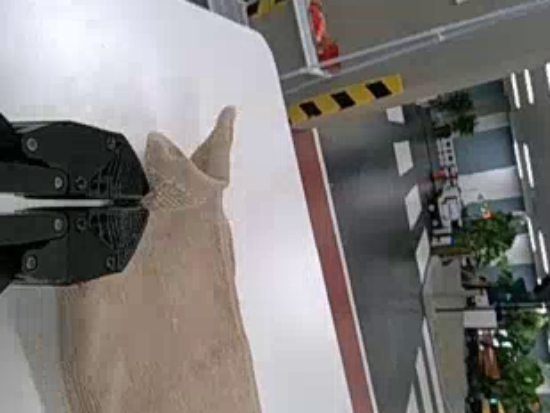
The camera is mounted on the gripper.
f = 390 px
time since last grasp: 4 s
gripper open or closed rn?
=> The gripper looks closed, with its jaws together at the cloth.
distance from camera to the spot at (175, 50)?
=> 35.4 cm
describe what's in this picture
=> A black gripper is at a brown cloth on a white table, with a road-marked floor, plants and barriers in the background, turned sideways.
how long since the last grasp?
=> It's been 4 s since the last grasp.
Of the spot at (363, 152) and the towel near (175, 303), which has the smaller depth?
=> The towel near (175, 303)
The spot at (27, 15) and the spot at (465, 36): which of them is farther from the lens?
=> The spot at (465, 36)
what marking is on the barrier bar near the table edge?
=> Yellow and black stripes
